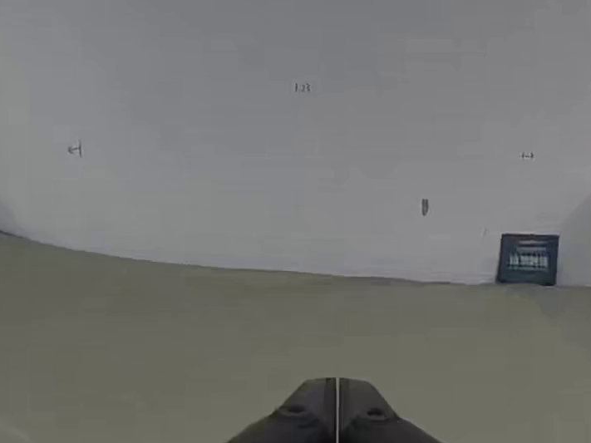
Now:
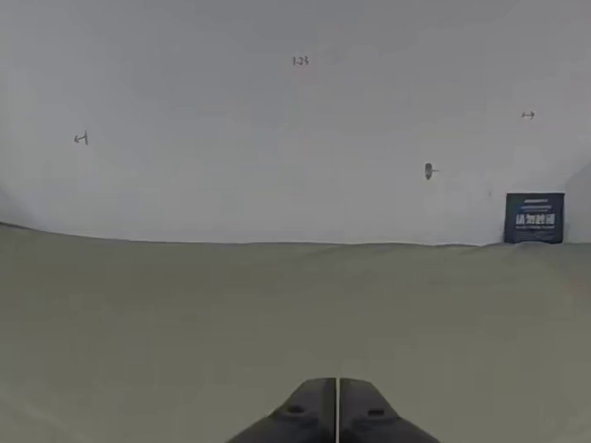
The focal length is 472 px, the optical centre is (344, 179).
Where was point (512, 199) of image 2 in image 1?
[507, 239]
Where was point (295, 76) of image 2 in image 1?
[296, 103]
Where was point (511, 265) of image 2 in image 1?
[504, 306]
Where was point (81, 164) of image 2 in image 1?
[73, 174]
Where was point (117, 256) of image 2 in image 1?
[104, 272]
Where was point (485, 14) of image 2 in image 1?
[491, 52]
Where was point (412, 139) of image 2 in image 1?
[410, 173]
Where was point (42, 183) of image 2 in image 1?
[32, 190]
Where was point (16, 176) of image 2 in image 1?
[6, 181]
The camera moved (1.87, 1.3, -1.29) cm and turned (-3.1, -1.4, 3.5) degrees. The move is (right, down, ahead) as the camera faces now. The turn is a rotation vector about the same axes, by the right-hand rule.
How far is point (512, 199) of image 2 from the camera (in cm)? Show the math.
In image 1: (507, 239)
Lens distortion: too large to triangulate
Estimated depth ≈ 124.4 cm
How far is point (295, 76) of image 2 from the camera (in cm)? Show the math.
In image 1: (296, 103)
Lens distortion: small
With the camera's turn undone = (296, 103) rotated by (3.1, 1.4, -3.5) degrees = (302, 80)
Disparity in x = 302 − 295 = 7 px, too small to triangulate
Estimated depth ≈ 119.5 cm
